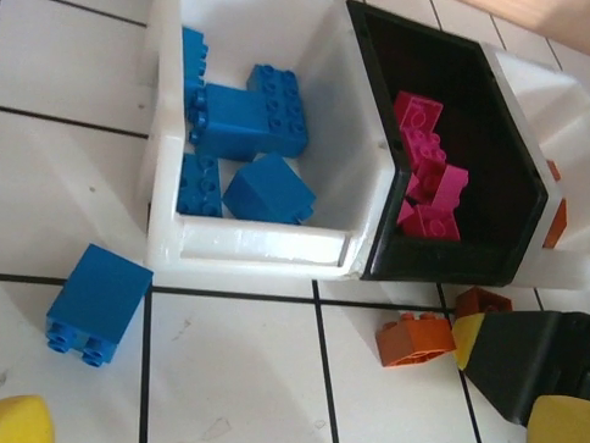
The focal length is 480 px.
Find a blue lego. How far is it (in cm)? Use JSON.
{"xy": [199, 187], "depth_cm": 26.5}
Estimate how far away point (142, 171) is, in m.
0.253
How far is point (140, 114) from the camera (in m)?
0.301
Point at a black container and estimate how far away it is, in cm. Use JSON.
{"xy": [412, 57], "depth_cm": 35.5}
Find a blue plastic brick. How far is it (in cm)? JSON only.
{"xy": [93, 309], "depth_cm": 20.4}
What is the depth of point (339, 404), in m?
0.265
